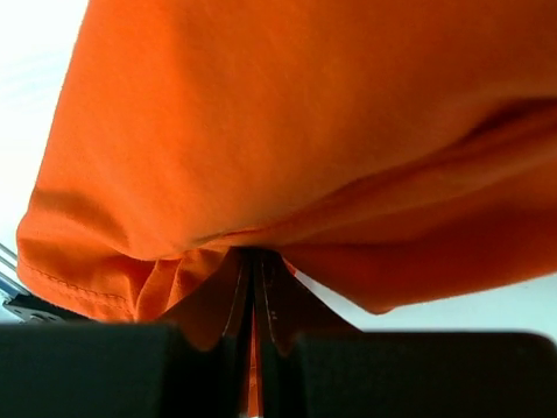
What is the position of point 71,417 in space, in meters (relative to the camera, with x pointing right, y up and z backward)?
(-0.014, -0.014, -0.029)

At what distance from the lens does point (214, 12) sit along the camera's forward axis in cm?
9.0

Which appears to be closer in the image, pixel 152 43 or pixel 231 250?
pixel 152 43

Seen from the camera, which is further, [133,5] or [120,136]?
[120,136]

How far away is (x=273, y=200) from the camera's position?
0.113m

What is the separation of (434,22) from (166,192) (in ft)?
0.253

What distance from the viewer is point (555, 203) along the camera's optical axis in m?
0.107

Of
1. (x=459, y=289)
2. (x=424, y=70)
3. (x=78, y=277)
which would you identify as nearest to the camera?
(x=424, y=70)

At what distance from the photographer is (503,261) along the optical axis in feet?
0.396

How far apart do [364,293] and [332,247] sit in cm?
1.8

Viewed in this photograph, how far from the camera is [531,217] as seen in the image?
0.112 m

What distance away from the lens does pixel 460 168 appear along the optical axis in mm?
101

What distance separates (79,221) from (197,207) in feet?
0.163

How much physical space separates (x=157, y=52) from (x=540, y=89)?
78 millimetres

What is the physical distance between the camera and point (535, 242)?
115 mm

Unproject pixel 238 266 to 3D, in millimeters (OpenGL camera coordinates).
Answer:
(-10, -14, -112)

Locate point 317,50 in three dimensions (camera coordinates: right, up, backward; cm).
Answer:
(0.8, 3.1, -8.9)

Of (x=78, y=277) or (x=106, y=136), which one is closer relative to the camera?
(x=106, y=136)

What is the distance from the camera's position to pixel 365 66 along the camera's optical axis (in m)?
0.088

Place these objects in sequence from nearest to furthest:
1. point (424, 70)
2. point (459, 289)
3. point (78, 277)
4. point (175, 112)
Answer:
point (424, 70) → point (175, 112) → point (459, 289) → point (78, 277)

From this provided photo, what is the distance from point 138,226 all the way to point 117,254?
0.092 feet

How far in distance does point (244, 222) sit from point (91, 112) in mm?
50

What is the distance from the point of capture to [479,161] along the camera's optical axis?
0.327 feet
